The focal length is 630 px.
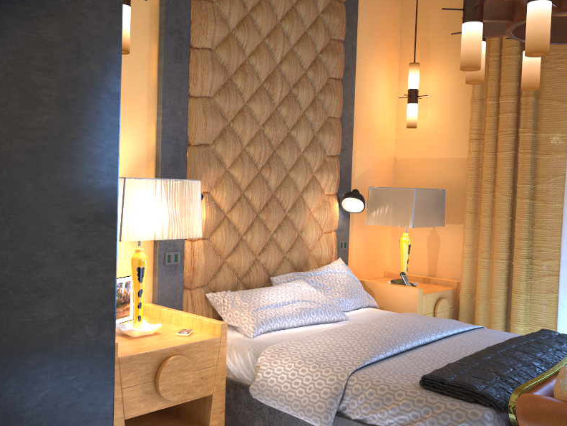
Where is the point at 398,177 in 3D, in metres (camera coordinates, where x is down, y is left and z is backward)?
(-0.31, -1.01, -5.64)

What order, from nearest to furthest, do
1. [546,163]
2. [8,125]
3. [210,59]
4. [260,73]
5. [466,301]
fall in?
[8,125], [210,59], [260,73], [546,163], [466,301]

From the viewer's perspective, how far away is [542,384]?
2787 mm

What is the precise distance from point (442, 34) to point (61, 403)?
4.44 m

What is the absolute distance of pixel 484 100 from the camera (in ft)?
16.2

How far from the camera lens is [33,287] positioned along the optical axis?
6.26 ft

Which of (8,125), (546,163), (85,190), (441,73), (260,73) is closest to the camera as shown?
(8,125)

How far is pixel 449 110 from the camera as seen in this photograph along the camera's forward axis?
530 cm

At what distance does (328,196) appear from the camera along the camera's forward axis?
486cm

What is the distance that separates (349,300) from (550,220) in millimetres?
1564

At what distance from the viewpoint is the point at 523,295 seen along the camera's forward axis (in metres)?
4.70

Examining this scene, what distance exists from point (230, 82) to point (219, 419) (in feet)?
6.73

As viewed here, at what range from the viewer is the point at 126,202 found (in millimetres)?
2914

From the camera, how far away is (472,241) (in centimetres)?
500

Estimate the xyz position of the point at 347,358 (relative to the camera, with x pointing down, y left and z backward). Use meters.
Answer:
(0.73, -0.32, -3.19)

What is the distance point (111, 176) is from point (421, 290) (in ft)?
10.4

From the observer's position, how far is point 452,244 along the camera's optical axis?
17.4 ft

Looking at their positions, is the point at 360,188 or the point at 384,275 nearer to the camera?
the point at 360,188

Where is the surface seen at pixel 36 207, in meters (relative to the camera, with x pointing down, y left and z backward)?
(-0.02, 0.75, -1.90)

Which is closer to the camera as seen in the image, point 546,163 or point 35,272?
point 35,272

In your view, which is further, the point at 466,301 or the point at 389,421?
the point at 466,301

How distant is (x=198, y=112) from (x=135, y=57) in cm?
50

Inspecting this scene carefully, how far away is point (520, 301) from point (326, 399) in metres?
2.30
